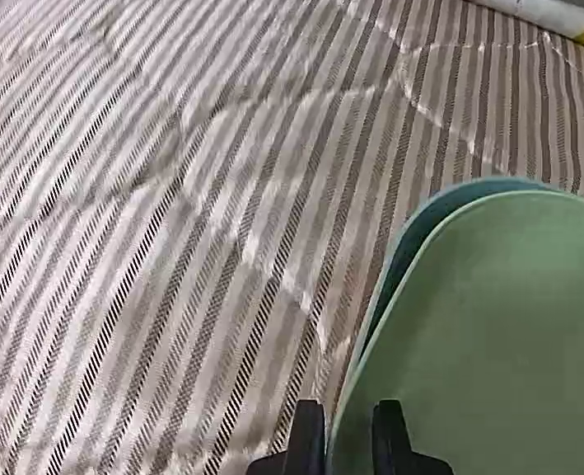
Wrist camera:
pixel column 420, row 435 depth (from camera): 12.6 centimetres
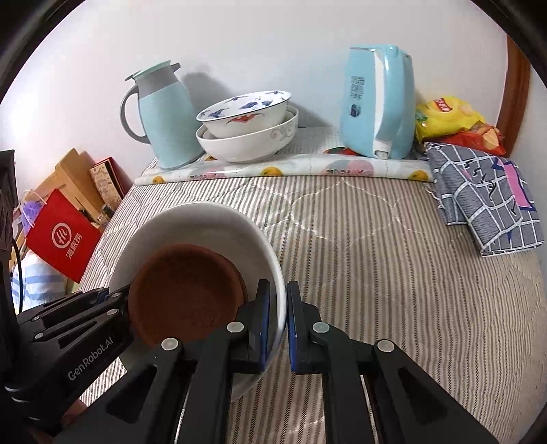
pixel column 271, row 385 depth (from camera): 16.6 centimetres
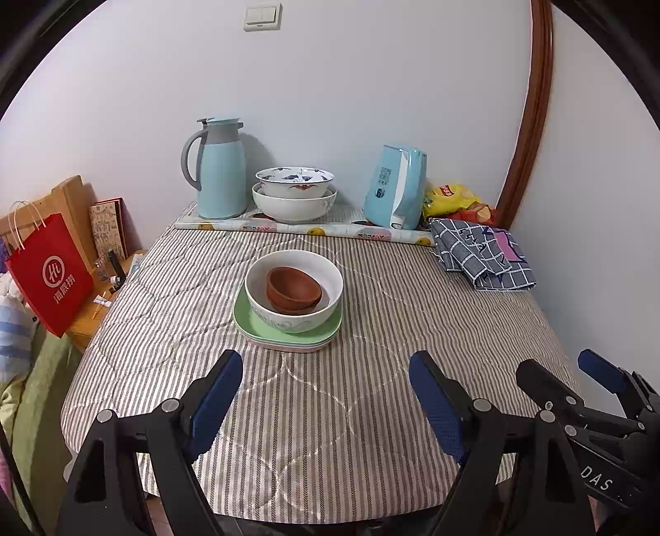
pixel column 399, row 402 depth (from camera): 27.9 centimetres
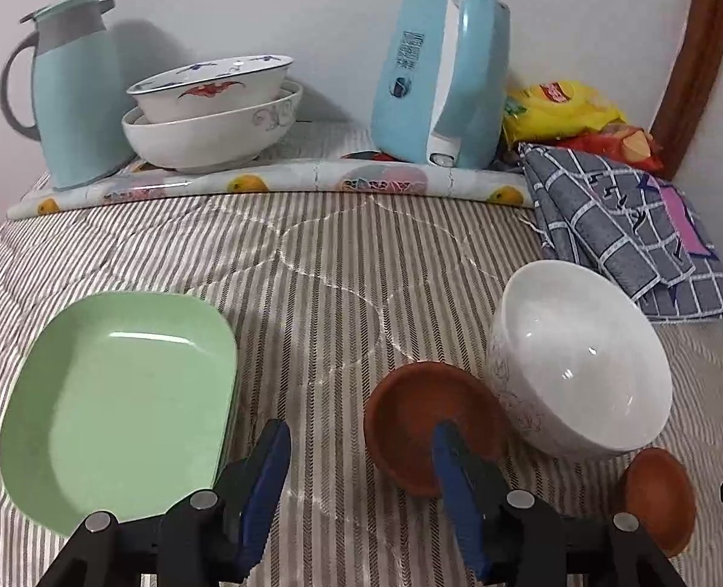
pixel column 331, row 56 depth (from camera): 41.0 centimetres
